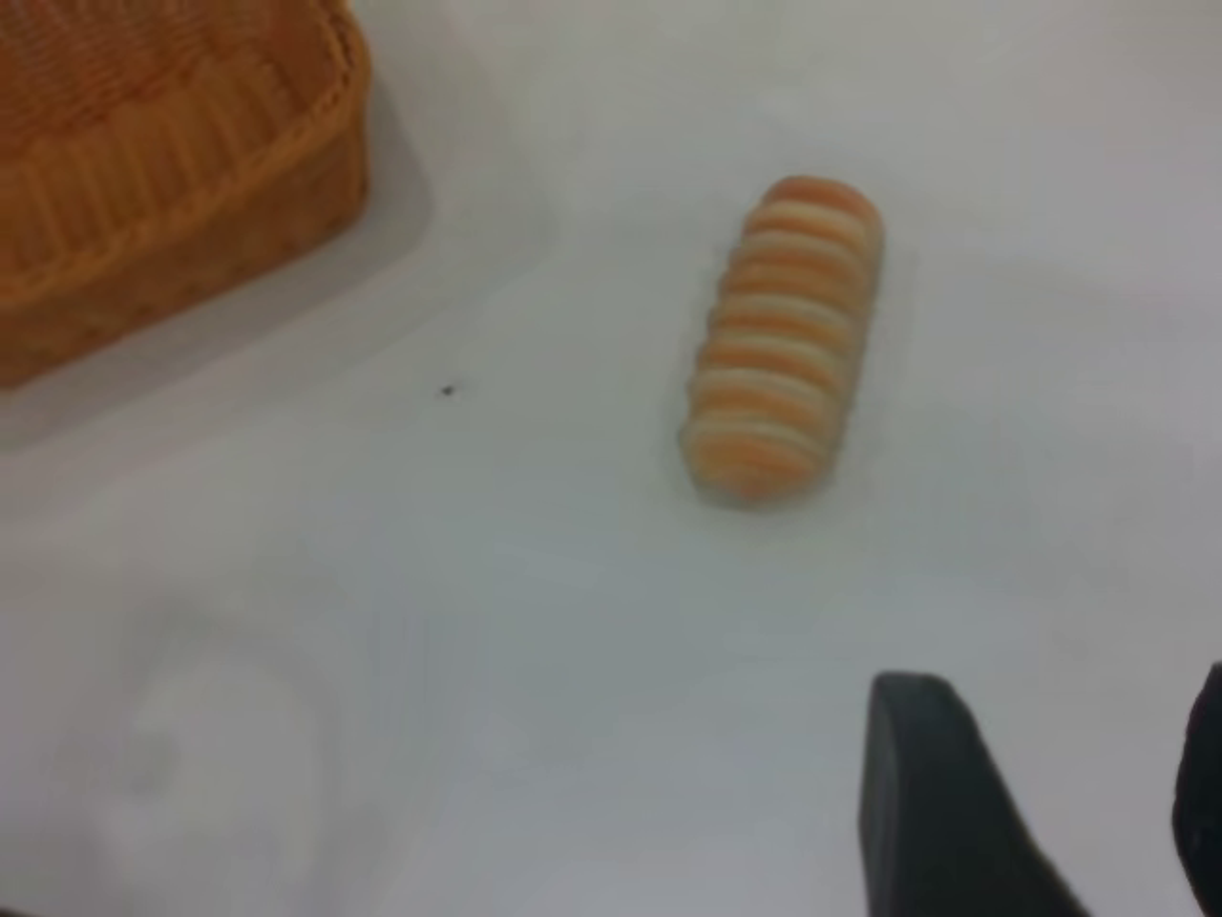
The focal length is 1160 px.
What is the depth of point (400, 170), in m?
0.571
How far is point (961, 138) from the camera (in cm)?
53.7
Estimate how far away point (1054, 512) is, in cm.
45.3
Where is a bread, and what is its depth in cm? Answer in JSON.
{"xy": [781, 342], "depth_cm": 45.3}
